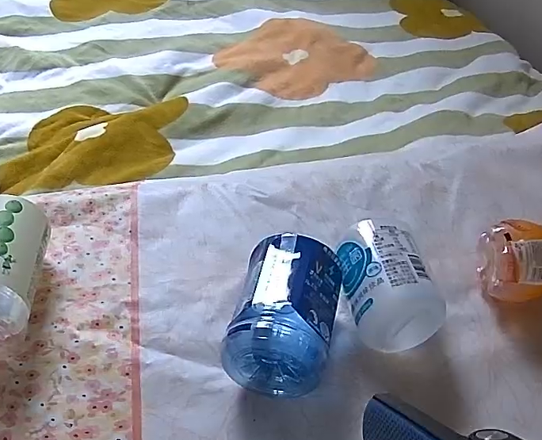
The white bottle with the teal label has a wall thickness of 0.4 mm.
Prompt: Tell me the distance from the viewpoint to the blue cup located at <284, 315>. (in cm)
Response: 32.9

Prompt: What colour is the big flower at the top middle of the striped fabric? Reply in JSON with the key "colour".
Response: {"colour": "orange"}

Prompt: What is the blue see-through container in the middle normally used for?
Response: Holding a drink

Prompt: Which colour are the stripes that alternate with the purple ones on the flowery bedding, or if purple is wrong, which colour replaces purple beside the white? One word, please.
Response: Green

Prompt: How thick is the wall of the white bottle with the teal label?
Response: The white bottle's wall is 0.4 mm thick.

